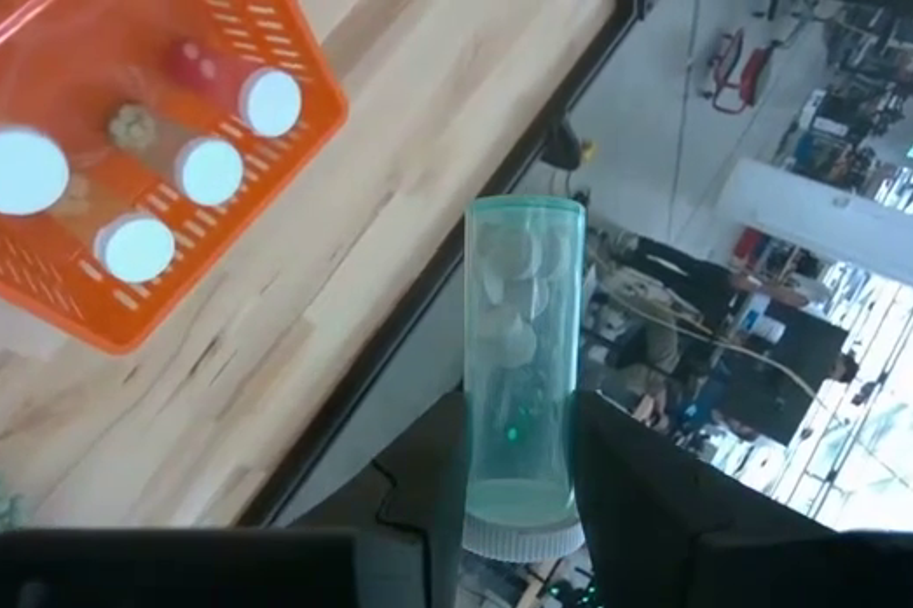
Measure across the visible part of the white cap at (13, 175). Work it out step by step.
Physical span ~ 2.7 cm
Endpoints: (9, 214), (19, 126)
Apparent span = sqrt((19 - 9)**2 + (214 - 126)**2) = 89 px
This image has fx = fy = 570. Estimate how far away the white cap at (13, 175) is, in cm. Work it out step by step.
Distance = focal length * physical span / apparent span = 570 * 2.7 / 89 = 17.3 cm
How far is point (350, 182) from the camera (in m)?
0.38
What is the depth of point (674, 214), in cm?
370.0
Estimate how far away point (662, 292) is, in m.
3.33
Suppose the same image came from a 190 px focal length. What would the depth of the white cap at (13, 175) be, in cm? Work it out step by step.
Distance = focal length * physical span / apparent span = 190 * 2.7 / 89 = 5.8 cm
